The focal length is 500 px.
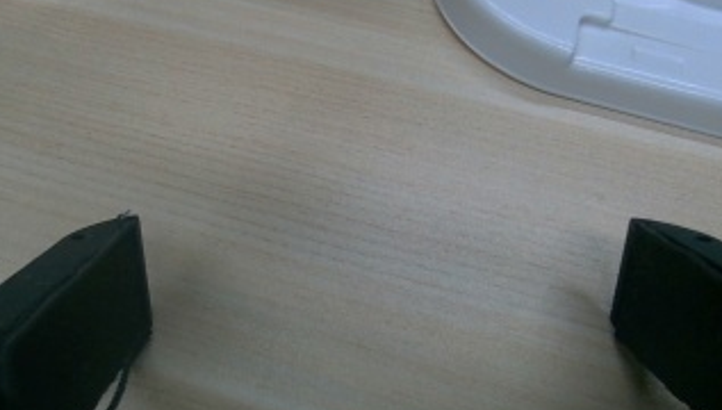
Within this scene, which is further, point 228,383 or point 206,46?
point 206,46

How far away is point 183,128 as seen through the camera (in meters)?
0.12

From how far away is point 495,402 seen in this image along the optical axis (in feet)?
0.30

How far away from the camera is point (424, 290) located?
101 mm

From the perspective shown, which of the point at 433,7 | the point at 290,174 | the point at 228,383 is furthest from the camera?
the point at 433,7

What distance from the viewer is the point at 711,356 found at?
0.07 m

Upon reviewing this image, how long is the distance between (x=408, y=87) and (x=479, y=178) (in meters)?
0.03

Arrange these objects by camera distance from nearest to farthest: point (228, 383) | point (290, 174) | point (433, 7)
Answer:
point (228, 383) → point (290, 174) → point (433, 7)

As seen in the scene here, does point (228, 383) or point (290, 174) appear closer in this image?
point (228, 383)

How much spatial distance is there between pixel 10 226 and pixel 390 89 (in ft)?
0.30

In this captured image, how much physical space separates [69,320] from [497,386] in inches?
2.86

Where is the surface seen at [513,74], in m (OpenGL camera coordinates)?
(0.038, 0.033, -0.126)

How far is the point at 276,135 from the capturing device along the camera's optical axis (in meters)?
0.12

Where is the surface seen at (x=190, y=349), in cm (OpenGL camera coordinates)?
(-3.3, -2.8, -9.3)

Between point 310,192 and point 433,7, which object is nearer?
point 310,192

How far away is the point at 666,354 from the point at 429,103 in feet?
0.24

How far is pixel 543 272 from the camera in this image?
10.4 cm

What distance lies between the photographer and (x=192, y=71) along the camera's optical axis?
0.409 feet

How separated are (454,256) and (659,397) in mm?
45

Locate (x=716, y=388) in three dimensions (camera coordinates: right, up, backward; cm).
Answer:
(4.5, -2.3, -6.5)

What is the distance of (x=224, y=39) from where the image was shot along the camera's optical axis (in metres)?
0.13

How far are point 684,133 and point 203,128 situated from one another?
116mm

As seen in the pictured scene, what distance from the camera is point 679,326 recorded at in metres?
0.07
